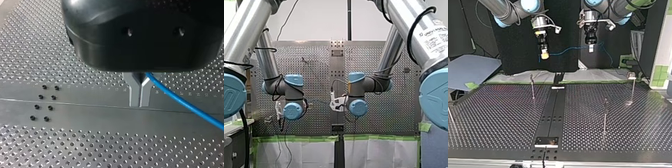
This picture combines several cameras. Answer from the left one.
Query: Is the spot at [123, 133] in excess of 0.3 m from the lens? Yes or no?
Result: Yes.
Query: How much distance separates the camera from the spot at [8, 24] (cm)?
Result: 75.9 cm.
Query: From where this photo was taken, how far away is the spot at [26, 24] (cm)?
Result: 76.4 cm.
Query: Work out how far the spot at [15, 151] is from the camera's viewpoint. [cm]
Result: 47.3 cm.
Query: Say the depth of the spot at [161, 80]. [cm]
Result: 59.6 cm.
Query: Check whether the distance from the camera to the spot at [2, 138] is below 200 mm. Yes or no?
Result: No.
